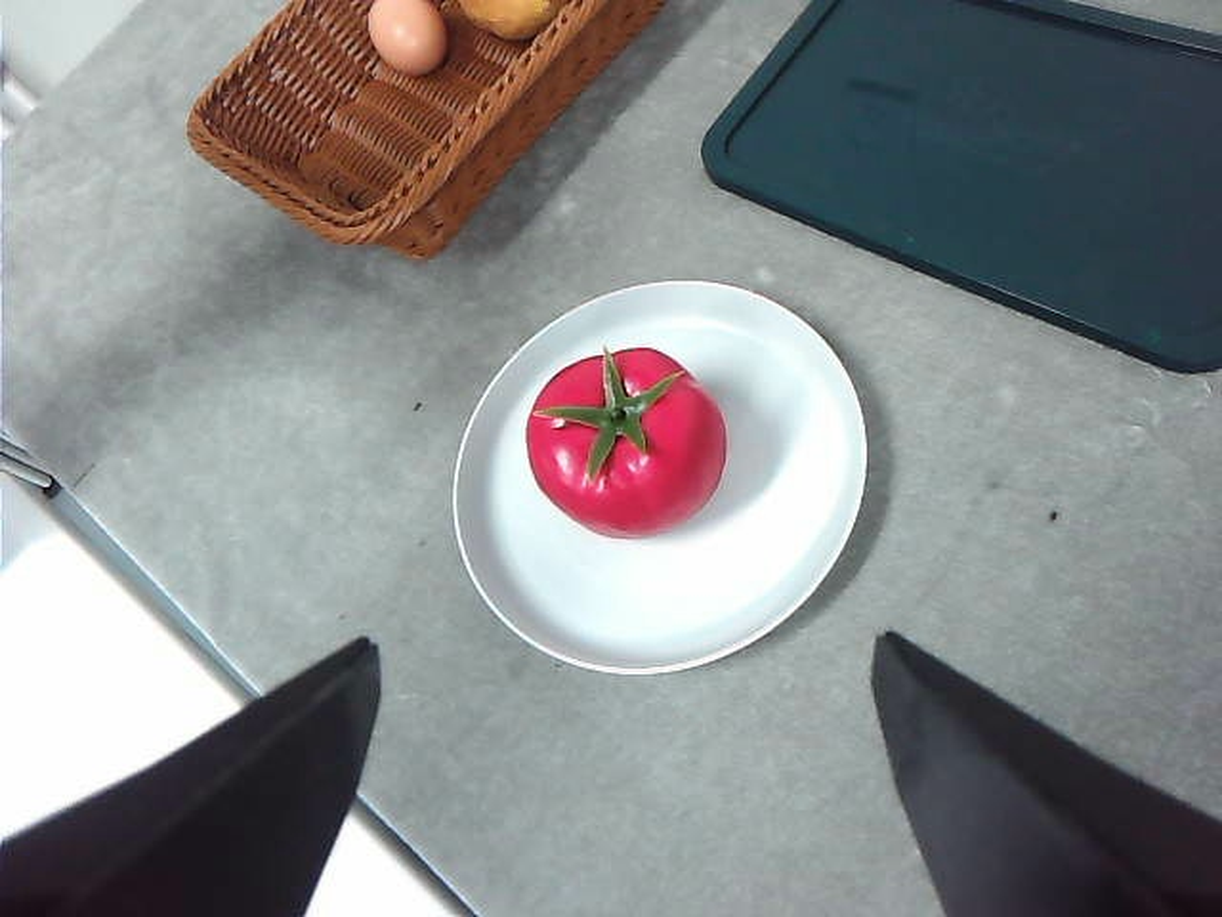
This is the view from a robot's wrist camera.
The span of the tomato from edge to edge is 7.9 cm.
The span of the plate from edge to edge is 18.5 cm.
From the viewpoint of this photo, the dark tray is 39.8 cm away.
